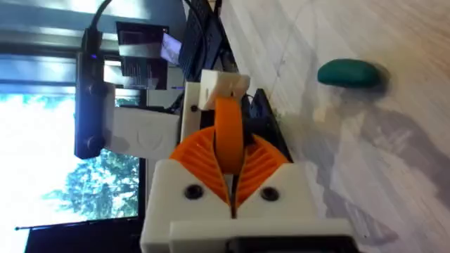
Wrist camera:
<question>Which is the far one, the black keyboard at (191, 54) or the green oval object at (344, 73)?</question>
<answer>black keyboard</answer>
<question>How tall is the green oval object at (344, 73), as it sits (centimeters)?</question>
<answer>3.0</answer>
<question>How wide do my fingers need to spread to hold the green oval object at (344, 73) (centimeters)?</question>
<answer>3.0</answer>
